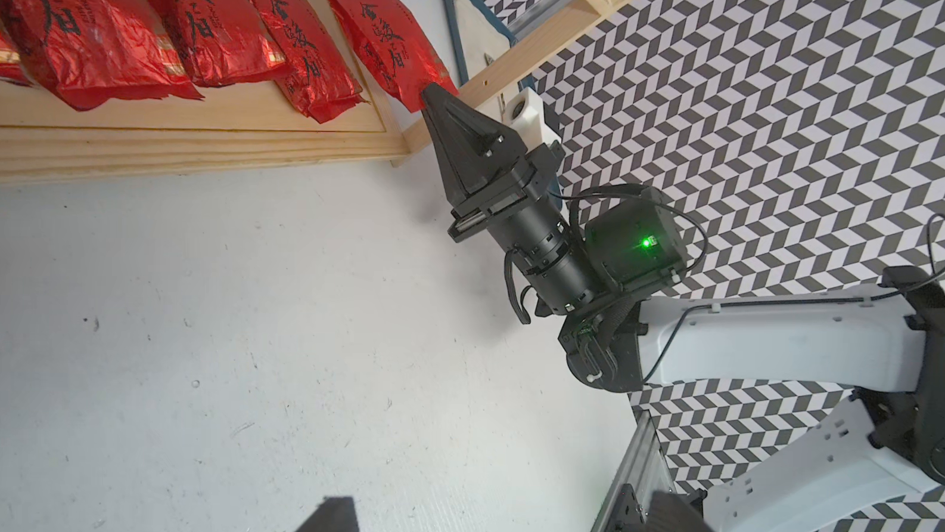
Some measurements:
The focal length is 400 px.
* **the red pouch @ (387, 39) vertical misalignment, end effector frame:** up 10.2 centimeters
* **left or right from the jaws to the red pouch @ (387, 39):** left
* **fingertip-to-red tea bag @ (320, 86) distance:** 26.9 centimeters
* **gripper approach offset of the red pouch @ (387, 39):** 27.5 centimeters
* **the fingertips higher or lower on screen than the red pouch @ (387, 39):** lower
